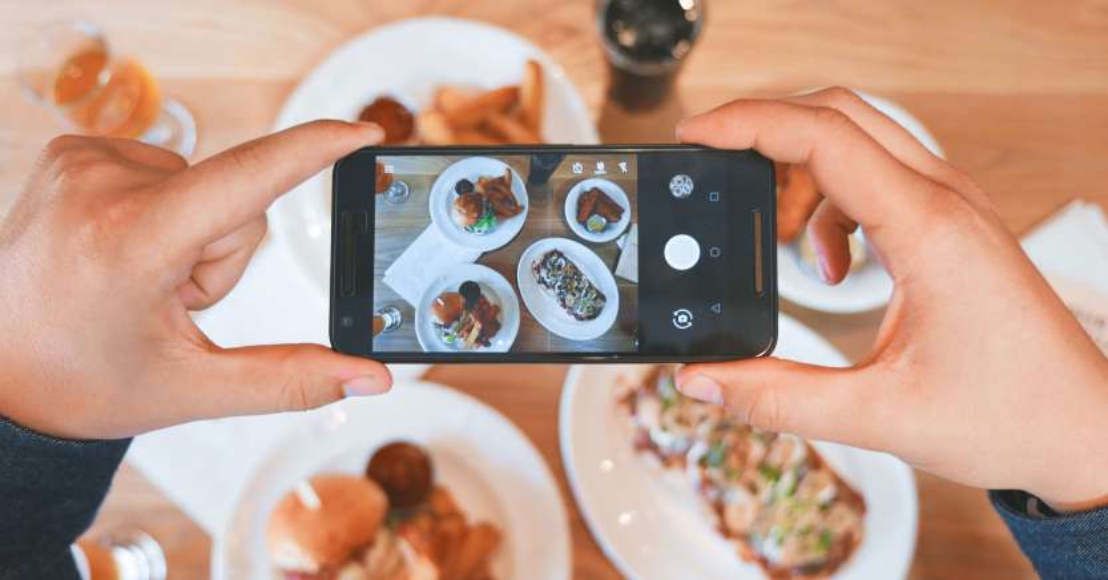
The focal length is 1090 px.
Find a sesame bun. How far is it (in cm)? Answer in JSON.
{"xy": [325, 523], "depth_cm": 79.1}
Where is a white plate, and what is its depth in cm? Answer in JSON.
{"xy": [414, 84], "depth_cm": 86.8}
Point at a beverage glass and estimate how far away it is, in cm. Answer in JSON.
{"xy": [100, 88], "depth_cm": 84.3}
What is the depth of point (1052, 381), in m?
0.624
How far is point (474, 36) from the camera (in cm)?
85.3
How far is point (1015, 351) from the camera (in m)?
0.618
